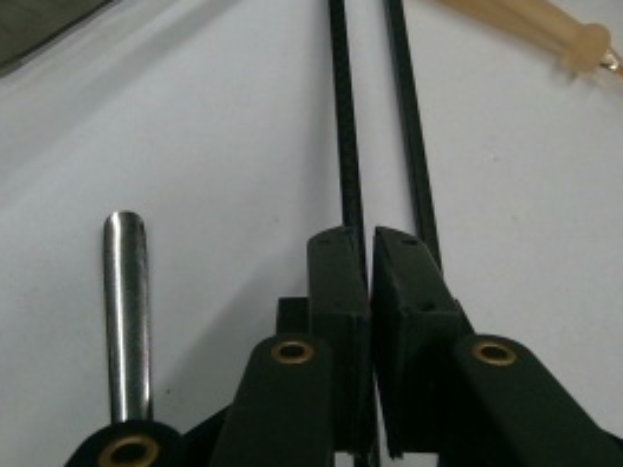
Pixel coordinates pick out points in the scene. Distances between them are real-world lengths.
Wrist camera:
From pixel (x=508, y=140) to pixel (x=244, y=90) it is 86 mm.
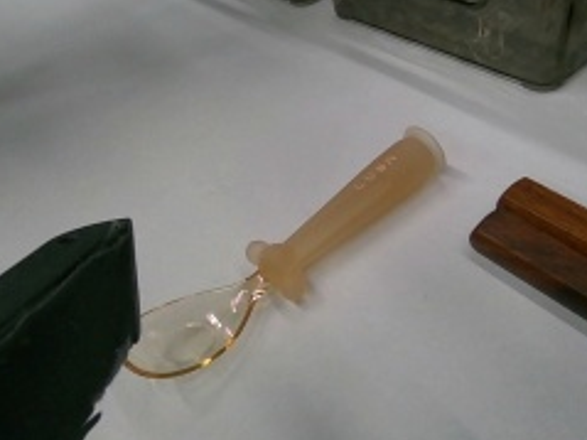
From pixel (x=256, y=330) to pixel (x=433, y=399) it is 59 mm.
